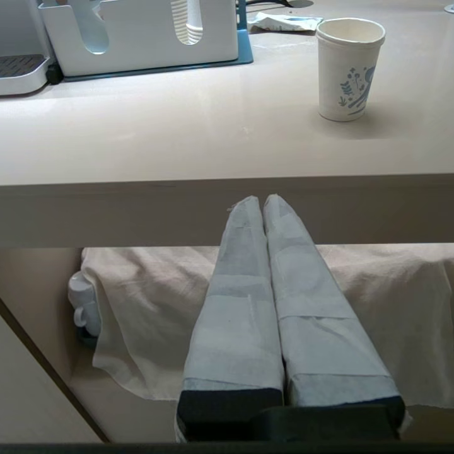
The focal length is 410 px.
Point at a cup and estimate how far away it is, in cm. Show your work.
Pixel: (348, 68)
Opposite edges: (318, 69), (374, 69)
Size in pixels = 374 − 318 = 56 px
True size ≈ 5.8 cm
Distance = focal length × true size / size in pixels = 410 × 5.8 / 56 = 42.5 cm
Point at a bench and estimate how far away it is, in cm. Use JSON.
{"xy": [75, 139], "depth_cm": 49.9}
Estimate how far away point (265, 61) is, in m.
0.630
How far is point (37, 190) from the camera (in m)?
0.440
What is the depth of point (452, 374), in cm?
71.4
